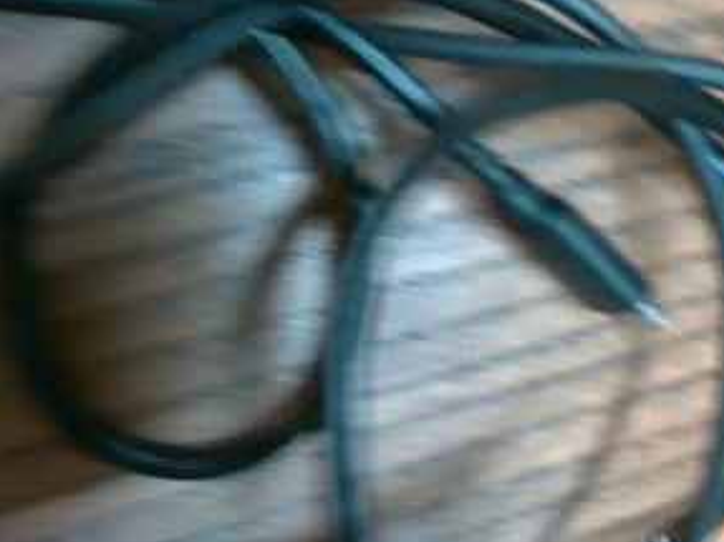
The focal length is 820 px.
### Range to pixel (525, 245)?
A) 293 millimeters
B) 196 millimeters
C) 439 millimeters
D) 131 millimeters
D) 131 millimeters

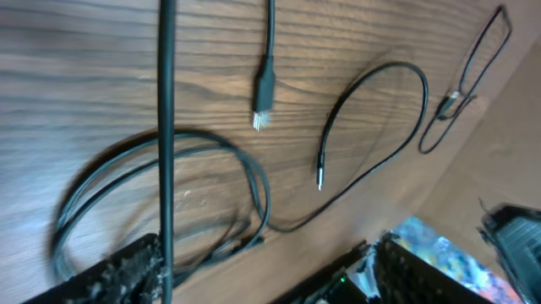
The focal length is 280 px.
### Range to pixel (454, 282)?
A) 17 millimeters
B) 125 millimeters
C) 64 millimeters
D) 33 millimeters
C) 64 millimeters

